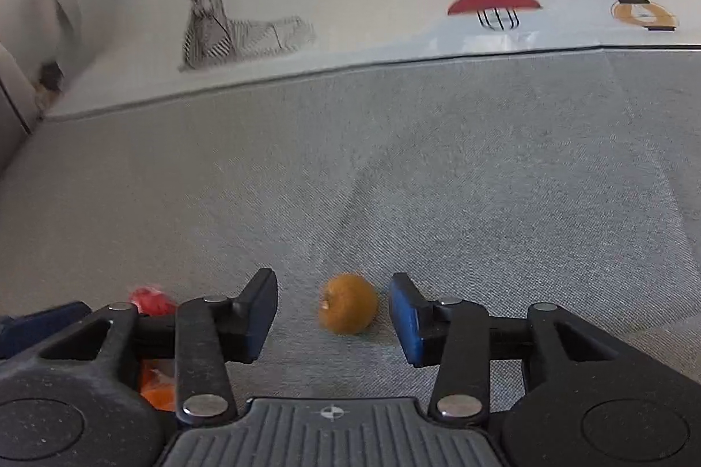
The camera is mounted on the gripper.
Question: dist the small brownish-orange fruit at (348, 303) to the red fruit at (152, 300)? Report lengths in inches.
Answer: 3.7 in

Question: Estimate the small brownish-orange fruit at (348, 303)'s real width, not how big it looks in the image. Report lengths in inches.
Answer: 1.1 in

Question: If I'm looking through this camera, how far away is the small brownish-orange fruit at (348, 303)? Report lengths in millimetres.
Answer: 184 mm

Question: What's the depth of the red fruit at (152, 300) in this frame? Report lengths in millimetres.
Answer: 190 mm

